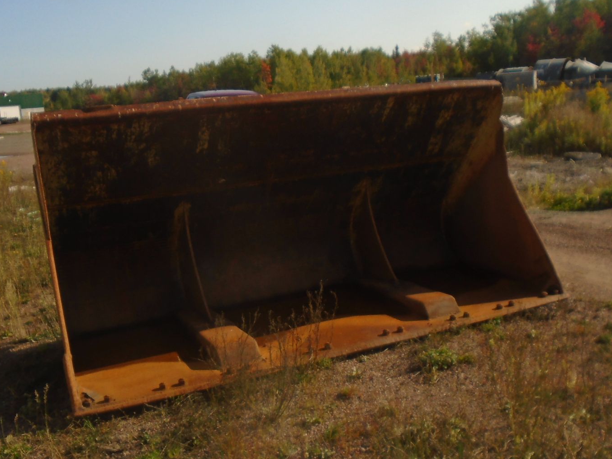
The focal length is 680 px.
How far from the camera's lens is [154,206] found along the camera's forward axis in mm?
4409

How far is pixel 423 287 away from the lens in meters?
4.65

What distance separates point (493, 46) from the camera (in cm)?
4413

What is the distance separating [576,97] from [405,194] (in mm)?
13745

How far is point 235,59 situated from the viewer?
36406 millimetres

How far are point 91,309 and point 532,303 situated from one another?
2.86 metres

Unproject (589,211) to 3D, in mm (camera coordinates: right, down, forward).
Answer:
(3407, -219, 8151)

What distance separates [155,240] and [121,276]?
325mm

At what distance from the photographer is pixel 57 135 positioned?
3.70 m

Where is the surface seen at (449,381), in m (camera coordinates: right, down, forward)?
(0.77, 0.81, 3.64)

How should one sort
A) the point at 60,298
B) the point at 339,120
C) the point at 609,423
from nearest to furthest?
the point at 609,423 < the point at 60,298 < the point at 339,120

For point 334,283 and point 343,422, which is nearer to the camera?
point 343,422

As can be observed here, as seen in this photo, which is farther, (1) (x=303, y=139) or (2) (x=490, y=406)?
(1) (x=303, y=139)

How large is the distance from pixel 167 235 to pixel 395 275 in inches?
64.6

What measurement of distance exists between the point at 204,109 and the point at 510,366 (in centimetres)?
222

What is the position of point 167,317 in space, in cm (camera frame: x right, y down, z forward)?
(-93, 59, 455)

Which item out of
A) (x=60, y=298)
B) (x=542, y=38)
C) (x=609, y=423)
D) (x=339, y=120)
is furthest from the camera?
(x=542, y=38)

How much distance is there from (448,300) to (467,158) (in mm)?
1296

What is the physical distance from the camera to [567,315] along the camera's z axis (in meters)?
4.49

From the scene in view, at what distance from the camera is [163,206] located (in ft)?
14.6

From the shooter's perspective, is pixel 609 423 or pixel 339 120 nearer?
pixel 609 423

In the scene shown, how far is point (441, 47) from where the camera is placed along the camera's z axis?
44791 millimetres

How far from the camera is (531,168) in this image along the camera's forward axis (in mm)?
12161
